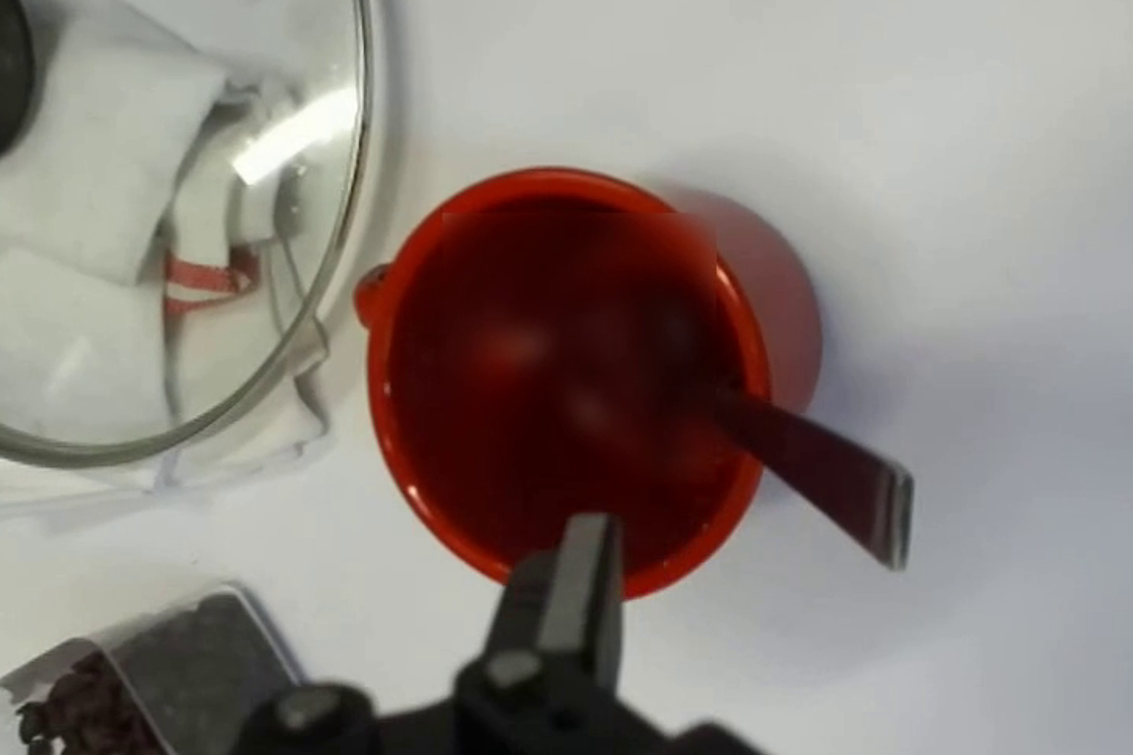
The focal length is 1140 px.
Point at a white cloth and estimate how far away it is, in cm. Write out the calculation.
Position in the image: (67, 198)
Endpoints: (41, 255), (135, 37)
Span in pixels = √((135 − 41)² + (255 − 37)²) = 237 px
True span ≈ 7.1 cm
Distance = focal length × true span / span in pixels = 1140 × 7.1 / 237 = 34.2 cm
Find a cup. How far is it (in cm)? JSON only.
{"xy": [578, 295], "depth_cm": 28.8}
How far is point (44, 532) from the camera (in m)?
0.404
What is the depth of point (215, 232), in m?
0.330
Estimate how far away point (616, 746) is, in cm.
10.2
